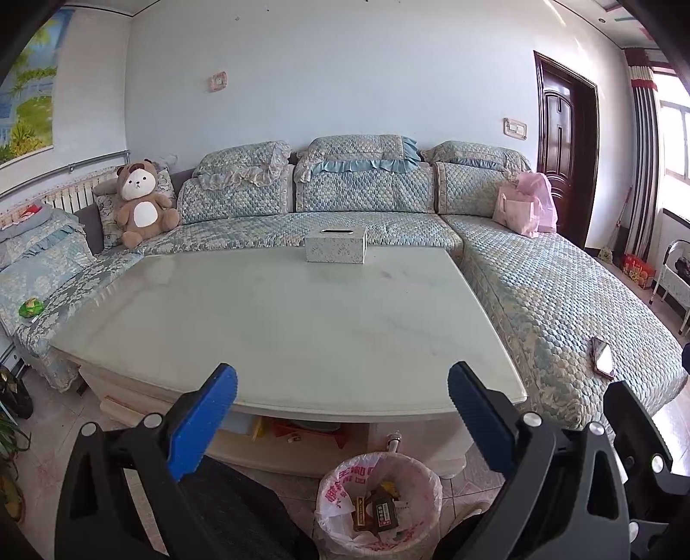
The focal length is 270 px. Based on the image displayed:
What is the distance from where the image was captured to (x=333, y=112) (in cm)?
167.8

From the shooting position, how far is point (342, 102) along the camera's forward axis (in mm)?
1638

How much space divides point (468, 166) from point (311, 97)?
1.27m

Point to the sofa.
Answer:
[539,284]

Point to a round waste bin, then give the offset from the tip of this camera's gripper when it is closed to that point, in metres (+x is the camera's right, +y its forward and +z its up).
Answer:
(380,504), offset (0.095, 0.358, -0.494)

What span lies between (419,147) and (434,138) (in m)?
0.15

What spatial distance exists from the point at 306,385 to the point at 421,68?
88.88 inches

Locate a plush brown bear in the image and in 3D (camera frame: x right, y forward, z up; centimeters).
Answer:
(142, 205), at (-143.3, 144.3, 61.2)

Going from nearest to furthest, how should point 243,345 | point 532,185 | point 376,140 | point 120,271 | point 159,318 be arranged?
point 243,345 → point 159,318 → point 120,271 → point 532,185 → point 376,140

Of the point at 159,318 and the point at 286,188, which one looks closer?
the point at 159,318

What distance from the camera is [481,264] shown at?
97.7 centimetres

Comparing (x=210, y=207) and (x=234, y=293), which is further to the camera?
(x=210, y=207)

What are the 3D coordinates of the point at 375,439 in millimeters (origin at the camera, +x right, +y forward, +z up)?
(74, 505, -324)

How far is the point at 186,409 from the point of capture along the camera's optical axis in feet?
0.25

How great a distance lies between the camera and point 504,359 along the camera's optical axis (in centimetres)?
44.6

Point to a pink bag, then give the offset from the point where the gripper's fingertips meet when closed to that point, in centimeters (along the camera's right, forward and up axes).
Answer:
(522, 209), offset (104.1, 108.5, 49.8)

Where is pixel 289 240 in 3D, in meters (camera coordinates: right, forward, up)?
(-0.251, 1.246, 0.240)

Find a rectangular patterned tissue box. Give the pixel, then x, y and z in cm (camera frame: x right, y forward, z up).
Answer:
(337, 246), at (-1.5, 81.9, 13.7)

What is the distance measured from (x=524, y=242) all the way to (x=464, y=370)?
145.3cm

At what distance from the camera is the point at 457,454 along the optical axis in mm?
561

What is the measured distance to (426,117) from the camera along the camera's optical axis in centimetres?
164.8

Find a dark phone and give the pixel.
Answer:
(603,356)

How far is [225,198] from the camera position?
5.470ft
